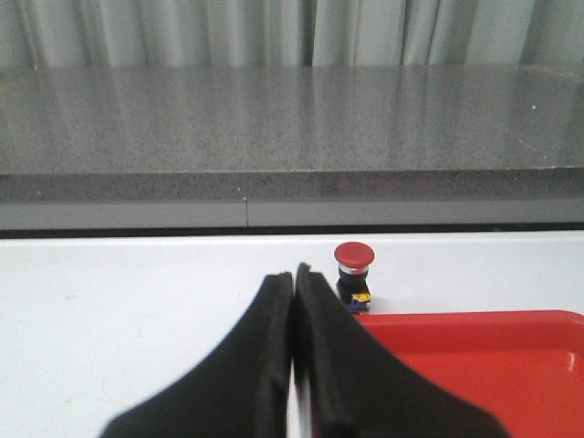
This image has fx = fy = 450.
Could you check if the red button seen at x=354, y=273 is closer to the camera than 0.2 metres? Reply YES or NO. NO
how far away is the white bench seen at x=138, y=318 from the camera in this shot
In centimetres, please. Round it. Looks like 46 centimetres.
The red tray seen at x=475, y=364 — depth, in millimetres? 402 millimetres from the camera.
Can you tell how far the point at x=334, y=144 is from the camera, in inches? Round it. Maybe 25 inches.
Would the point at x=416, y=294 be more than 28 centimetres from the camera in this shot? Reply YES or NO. YES
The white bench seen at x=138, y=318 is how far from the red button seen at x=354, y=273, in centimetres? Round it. I'd say 23 centimetres.
